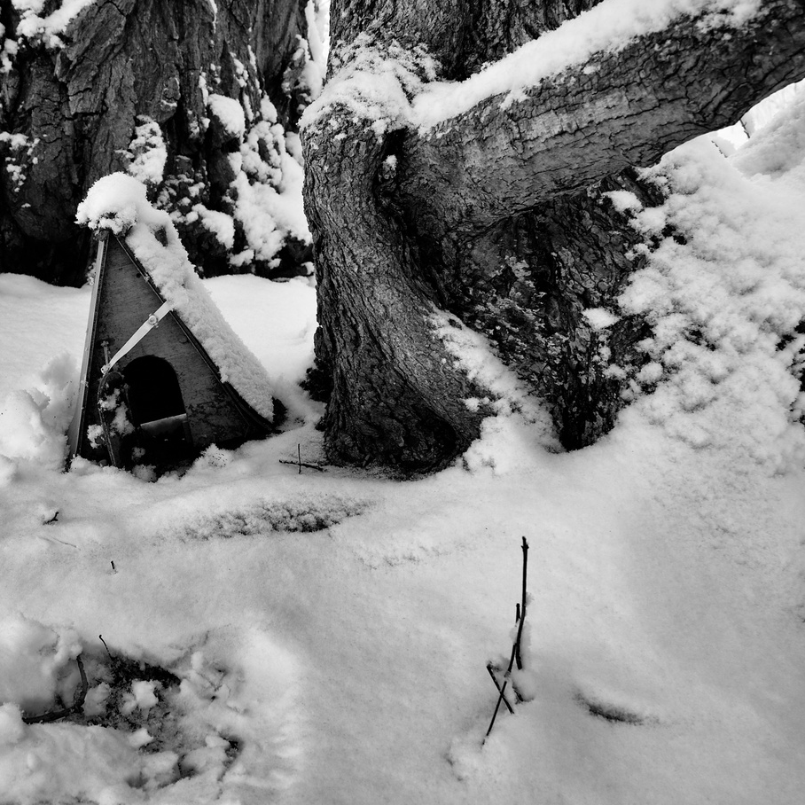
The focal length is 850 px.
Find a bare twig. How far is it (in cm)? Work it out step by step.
Location: (518, 642)
Edges: (487, 740), (527, 537)
Size in the image = √((527 - 487)² + (740 - 537)²) = 207 px
True size ≈ 18.1 cm
Distance = focal length × true size / size in the image = 850 × 18.1 / 207 = 74.3 cm
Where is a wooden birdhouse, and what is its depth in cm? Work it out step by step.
Location: (156, 346)
Edges: (113, 174), (188, 461)
Size in the image = √((188 - 113)² + (461 - 174)²) = 297 px
True size ≈ 38.9 cm
Distance = focal length × true size / size in the image = 850 × 38.9 / 297 = 111.3 cm
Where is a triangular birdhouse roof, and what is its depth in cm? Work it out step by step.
Location: (176, 280)
Edges: (98, 179), (271, 418)
Size in the image = √((271 - 98)² + (418 - 179)²) = 295 px
True size ≈ 38.7 cm
Distance = focal length × true size / size in the image = 850 × 38.7 / 295 = 111.5 cm
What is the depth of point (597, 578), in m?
0.802
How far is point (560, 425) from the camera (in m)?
0.944
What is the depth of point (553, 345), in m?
0.936
